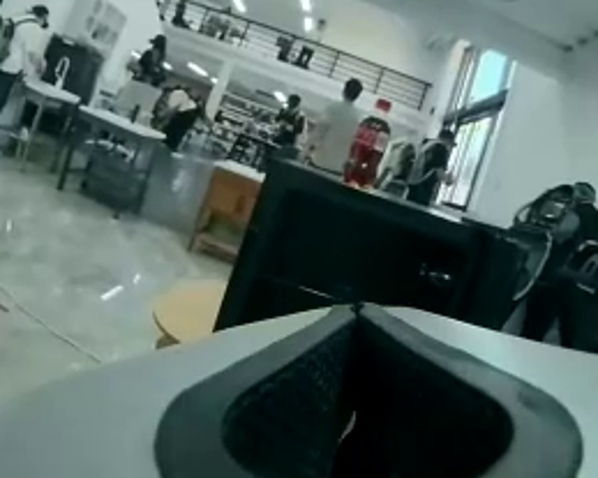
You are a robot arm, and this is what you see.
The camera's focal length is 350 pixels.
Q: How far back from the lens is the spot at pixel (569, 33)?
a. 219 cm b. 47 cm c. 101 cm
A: a
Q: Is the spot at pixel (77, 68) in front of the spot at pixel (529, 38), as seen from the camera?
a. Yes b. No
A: b
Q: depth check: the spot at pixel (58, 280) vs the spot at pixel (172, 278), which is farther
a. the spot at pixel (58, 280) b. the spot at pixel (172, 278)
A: b
